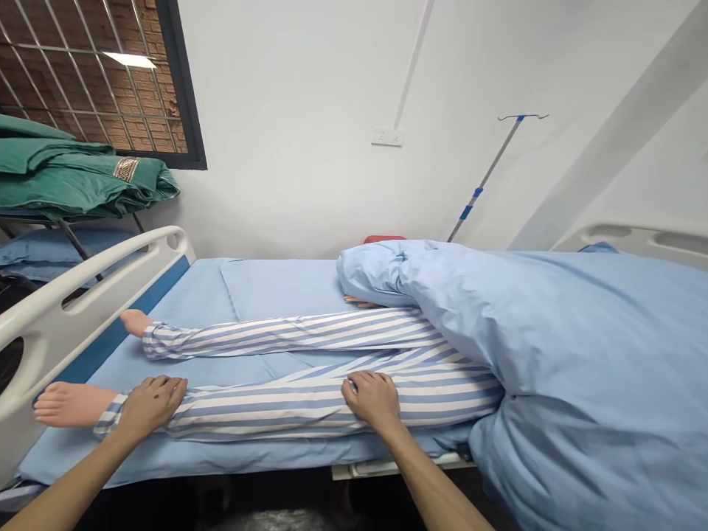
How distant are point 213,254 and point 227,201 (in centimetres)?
49.4

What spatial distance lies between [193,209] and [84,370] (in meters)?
1.168

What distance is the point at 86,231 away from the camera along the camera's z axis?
3.301ft

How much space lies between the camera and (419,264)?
2.238ft

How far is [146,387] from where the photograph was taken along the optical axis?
0.368 m

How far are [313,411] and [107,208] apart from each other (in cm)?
124.8

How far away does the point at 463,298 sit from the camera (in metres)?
0.533

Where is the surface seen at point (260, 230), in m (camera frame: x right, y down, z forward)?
(-0.560, -0.277, 1.297)

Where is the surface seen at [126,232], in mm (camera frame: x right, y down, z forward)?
(-1280, -245, 1085)

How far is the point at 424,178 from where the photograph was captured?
149.8 cm

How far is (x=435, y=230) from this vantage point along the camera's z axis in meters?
1.768

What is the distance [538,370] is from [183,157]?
166.7 cm

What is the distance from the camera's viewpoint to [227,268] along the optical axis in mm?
945

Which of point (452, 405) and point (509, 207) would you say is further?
point (509, 207)

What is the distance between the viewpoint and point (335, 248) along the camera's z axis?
1.497 meters

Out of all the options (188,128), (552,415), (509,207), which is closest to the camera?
(552,415)

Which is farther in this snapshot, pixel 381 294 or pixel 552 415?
pixel 381 294

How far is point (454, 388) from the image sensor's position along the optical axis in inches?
19.81

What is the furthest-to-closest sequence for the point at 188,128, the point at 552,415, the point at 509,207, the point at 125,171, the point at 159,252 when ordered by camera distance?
the point at 509,207, the point at 188,128, the point at 125,171, the point at 159,252, the point at 552,415

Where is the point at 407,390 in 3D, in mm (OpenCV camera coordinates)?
(101, 327, 481)

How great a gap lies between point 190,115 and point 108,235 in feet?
3.091

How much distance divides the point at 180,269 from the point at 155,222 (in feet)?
2.132
